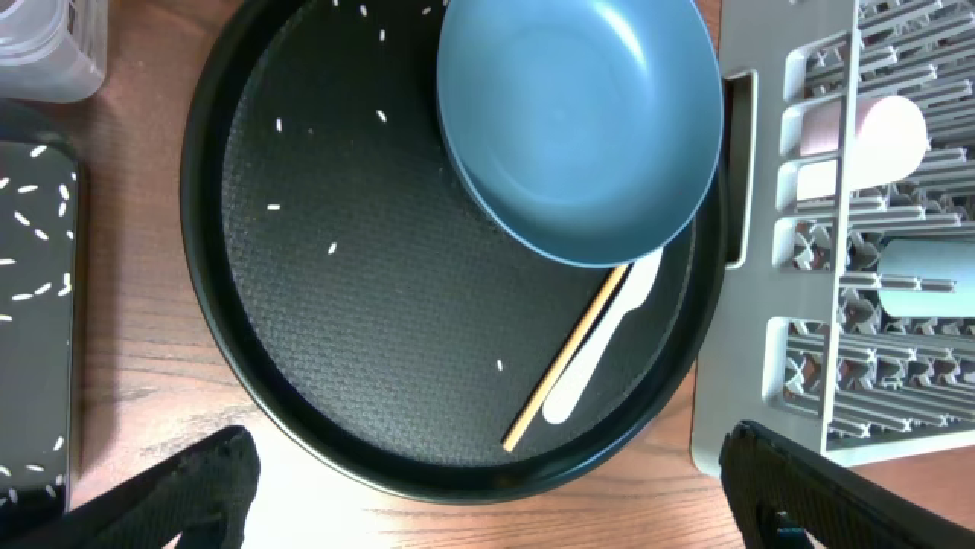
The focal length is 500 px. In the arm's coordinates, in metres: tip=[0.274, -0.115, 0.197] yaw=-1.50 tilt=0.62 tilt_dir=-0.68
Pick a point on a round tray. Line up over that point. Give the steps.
Round tray: pixel (390, 317)
Where the gripper would land: (330, 328)
Gap right in the image ≈ 0.033 m
Gap up in the image ≈ 0.005 m
Image right, in the arm's axes = (cos(yaw), sin(yaw)) = (cos(-1.50), sin(-1.50)) = (0.071, -0.997)
Image up, in the arm's axes = (-sin(yaw), cos(yaw)) = (0.997, 0.071)
Move = gap right × image right + gap up × image up = 0.033 × (0.071, -0.997) + 0.005 × (0.997, 0.071) = (0.007, -0.033) m
Target = tip + move = (0.274, -0.115) + (0.007, -0.033) = (0.281, -0.148) m
Length of the move = √(0.007² + (-0.033)²) = 0.034 m
Lined up to begin with (within 0.02 m)? 0.034 ≥ 0.02, so no
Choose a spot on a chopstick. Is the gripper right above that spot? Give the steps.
Chopstick: pixel (543, 389)
Where the gripper would land: (330, 328)
Gap right in the image ≈ 0.136 m
Gap up in the image ≈ -0.047 m
Image right, in the arm's axes = (cos(yaw), sin(yaw)) = (cos(-1.50), sin(-1.50)) = (0.071, -0.997)
Image up, in the arm's axes = (-sin(yaw), cos(yaw)) = (0.997, 0.071)
Move = gap right × image right + gap up × image up = 0.136 × (0.071, -0.997) + (-0.047) × (0.997, 0.071) = (-0.037, -0.139) m
Target = tip + move = (0.274, -0.115) + (-0.037, -0.139) = (0.237, -0.254) m
Length of the move = √((-0.037)² + (-0.139)²) = 0.144 m
Lined up (within 0.02 m)? 0.144 ≥ 0.02, so no
